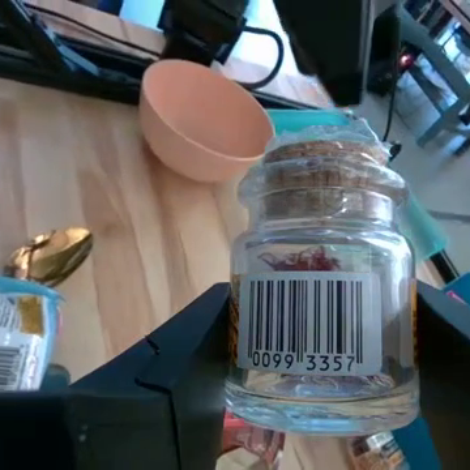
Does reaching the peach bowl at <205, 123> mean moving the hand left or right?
Left
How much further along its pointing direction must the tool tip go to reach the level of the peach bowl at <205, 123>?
Around 42.4 centimeters
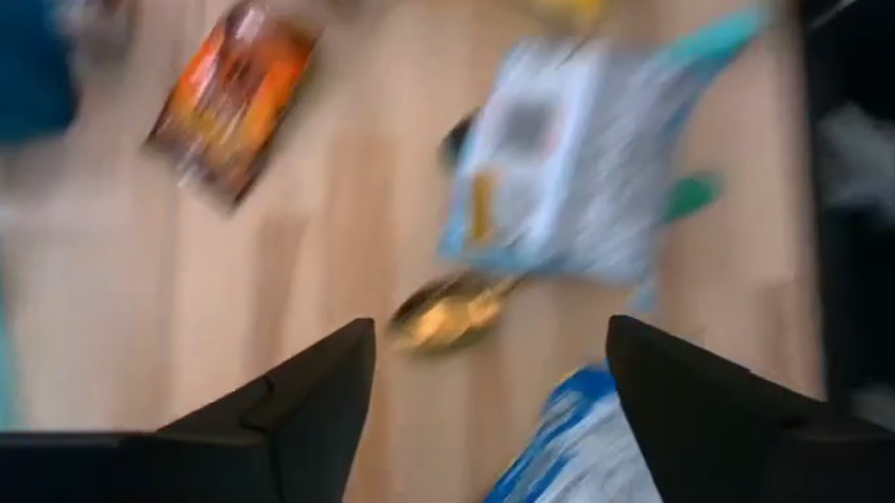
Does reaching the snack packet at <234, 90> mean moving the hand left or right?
Left
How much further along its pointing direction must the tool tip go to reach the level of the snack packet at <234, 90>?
Around 18.8 centimeters
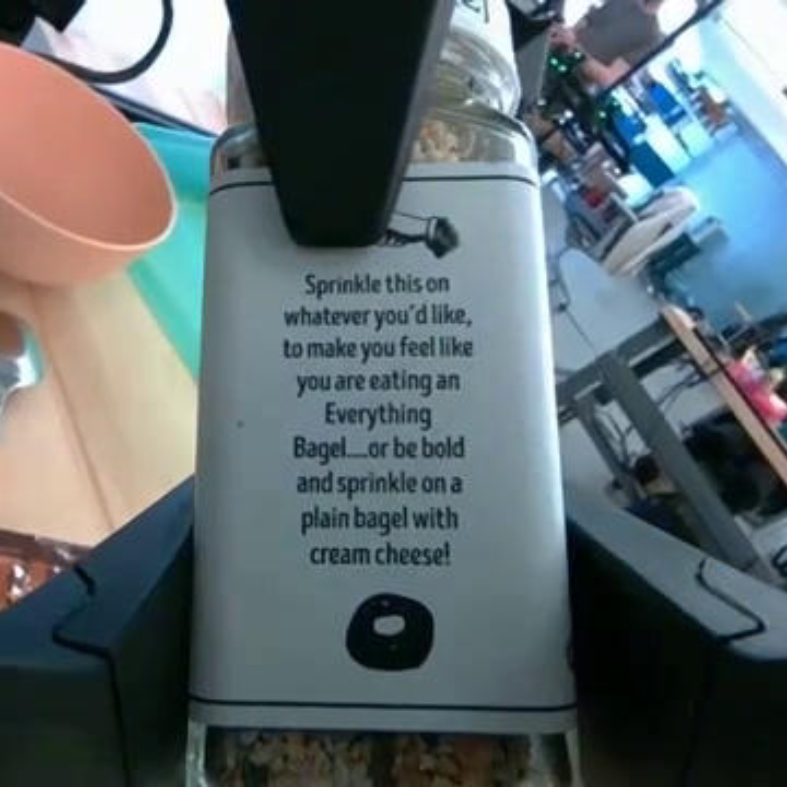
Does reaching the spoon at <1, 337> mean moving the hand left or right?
Left
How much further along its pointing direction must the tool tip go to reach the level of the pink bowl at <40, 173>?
Around 36.9 centimeters
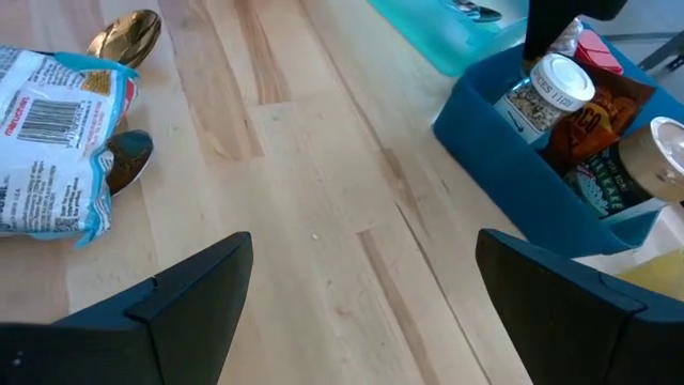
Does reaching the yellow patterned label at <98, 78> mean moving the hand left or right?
Left
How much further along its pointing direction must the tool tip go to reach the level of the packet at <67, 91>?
Around 10.7 centimeters
